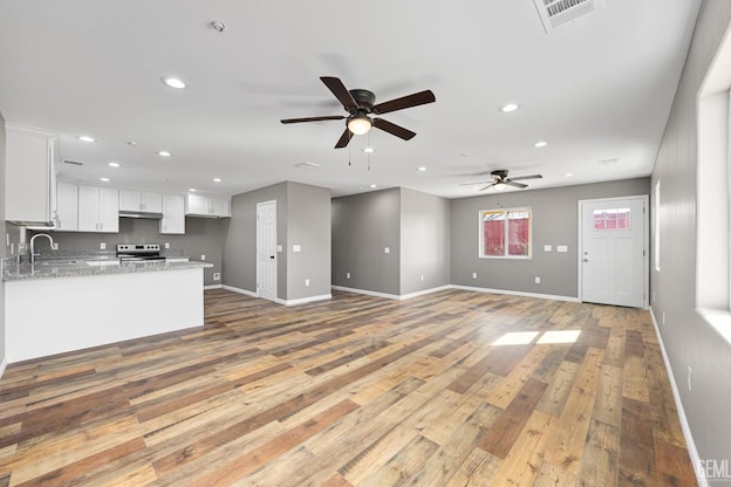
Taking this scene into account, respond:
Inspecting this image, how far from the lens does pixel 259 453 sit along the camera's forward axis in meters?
1.78

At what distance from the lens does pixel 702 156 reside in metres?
1.66

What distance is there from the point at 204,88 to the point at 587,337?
16.5 ft

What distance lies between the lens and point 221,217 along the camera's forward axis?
8.08 metres

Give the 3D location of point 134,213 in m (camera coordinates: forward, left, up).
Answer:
(6.73, 5.05, 0.65)

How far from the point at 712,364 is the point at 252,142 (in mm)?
4188

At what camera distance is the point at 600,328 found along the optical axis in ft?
14.2

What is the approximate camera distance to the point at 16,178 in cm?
321

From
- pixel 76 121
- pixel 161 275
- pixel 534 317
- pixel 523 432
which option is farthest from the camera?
pixel 534 317

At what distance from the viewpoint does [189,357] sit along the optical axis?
3254 millimetres

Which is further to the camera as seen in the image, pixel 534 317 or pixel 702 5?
pixel 534 317

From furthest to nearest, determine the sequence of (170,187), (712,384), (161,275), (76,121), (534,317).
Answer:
(170,187) > (534,317) > (161,275) > (76,121) > (712,384)

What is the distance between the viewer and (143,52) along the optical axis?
1.99 m

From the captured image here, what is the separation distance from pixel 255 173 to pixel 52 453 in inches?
170

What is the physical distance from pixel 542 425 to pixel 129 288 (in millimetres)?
4542

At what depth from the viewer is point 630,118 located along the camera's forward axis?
118 inches

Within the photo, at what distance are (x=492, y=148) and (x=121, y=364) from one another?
4.83m

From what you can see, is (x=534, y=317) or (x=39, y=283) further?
(x=534, y=317)

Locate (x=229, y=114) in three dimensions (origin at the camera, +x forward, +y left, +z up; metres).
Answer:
(2.91, 1.29, 1.23)

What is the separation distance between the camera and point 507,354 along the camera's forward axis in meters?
3.33

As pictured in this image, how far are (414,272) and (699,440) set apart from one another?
214 inches

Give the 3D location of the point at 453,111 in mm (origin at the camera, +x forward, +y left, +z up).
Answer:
(2857, -829, 1233)

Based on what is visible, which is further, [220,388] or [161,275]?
[161,275]
